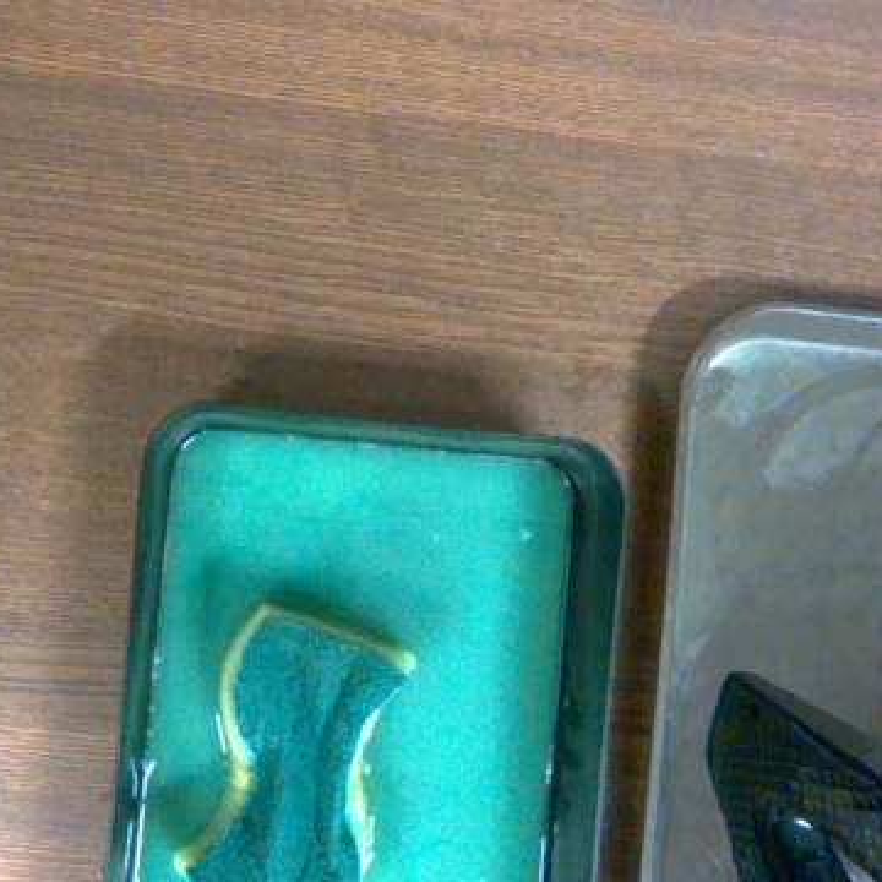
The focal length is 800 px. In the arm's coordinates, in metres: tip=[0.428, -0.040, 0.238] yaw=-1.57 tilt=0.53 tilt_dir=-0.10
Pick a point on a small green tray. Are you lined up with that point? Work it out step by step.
Small green tray: at (586, 503)
Where the gripper would land: (285, 564)
Gap right in the image ≈ 0.127 m
Gap up in the image ≈ 0.028 m
Image right, in the arm's axes = (cos(yaw), sin(yaw)) = (cos(-1.57), sin(-1.57)) = (0.001, -1.000)
Image up, in the arm's axes = (-sin(yaw), cos(yaw)) = (1.000, 0.001)
Move = gap right × image right + gap up × image up = 0.127 × (0.001, -1.000) + 0.028 × (1.000, 0.001) = (0.028, -0.127) m
New position = tip + move = (0.428, -0.040) + (0.028, -0.127) = (0.456, -0.167) m
Distance to move = √(0.028² + (-0.127)²) = 0.130 m
Lined up (within 0.02 m)? 0.130 ≥ 0.02, so no
